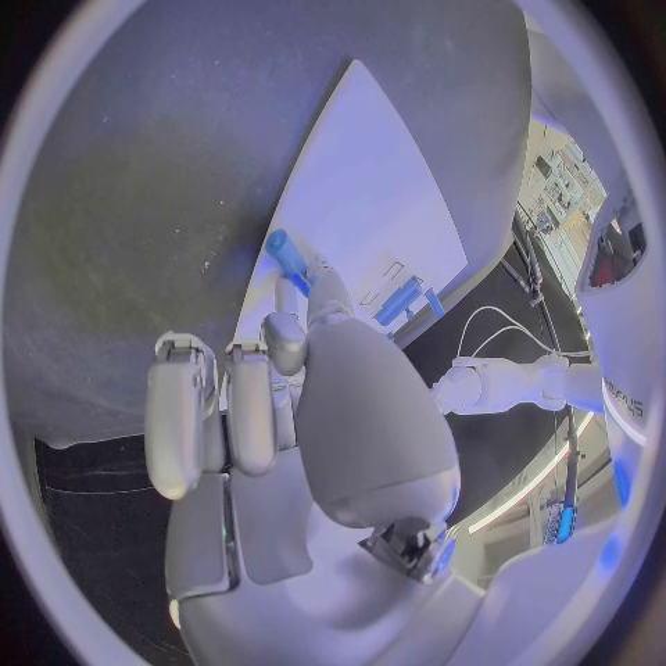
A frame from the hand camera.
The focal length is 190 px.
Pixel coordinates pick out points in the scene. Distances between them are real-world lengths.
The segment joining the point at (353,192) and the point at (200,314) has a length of 12.8 cm.
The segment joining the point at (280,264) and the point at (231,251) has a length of 3.2 cm.
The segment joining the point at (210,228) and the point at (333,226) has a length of 7.6 cm.
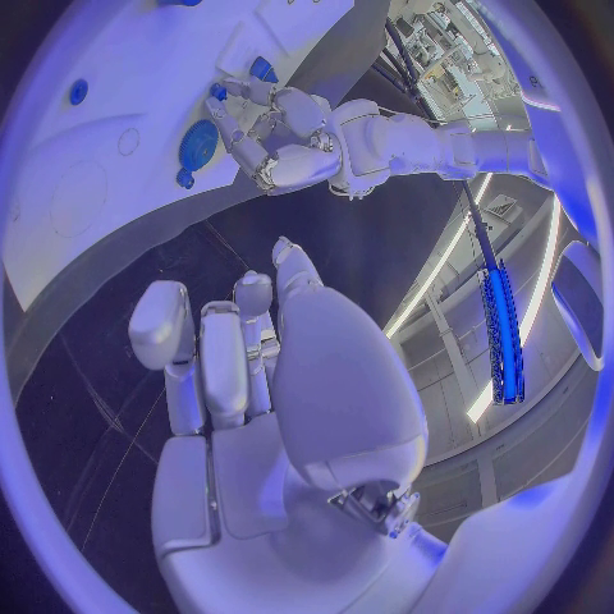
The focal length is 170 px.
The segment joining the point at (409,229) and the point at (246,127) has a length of 101.0 cm.
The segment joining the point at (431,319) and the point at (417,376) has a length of 72.8 cm.
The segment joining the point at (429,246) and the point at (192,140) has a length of 127.6 cm.
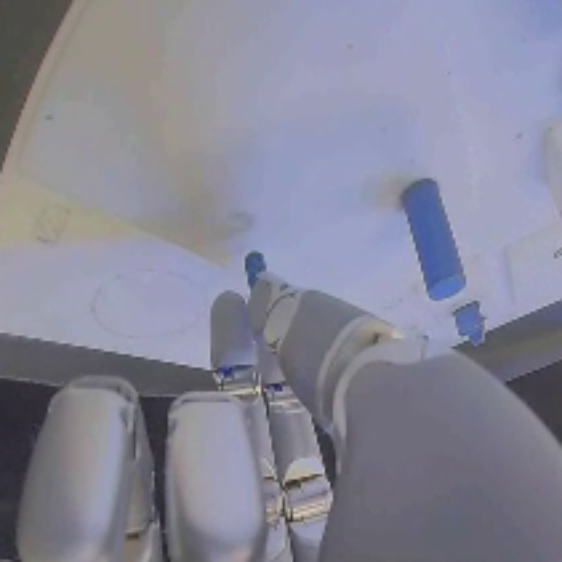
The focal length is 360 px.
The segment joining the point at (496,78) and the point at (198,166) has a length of 11.0 cm.
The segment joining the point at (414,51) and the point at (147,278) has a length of 14.8 cm.
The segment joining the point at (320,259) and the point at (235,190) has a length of 6.7 cm.
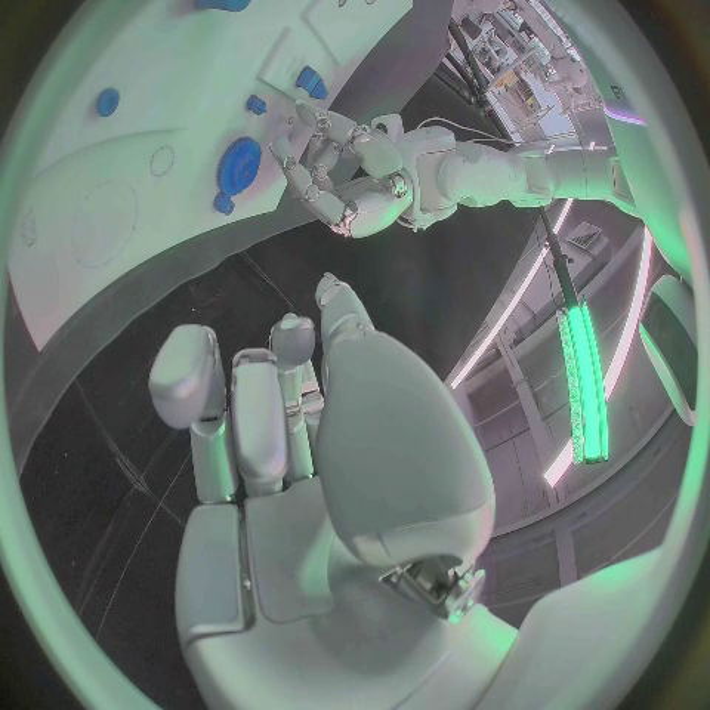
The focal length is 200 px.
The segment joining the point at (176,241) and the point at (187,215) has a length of 3.0 cm.
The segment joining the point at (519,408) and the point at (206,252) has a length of 272.9 cm.
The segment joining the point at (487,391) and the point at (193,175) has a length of 299.5 cm.
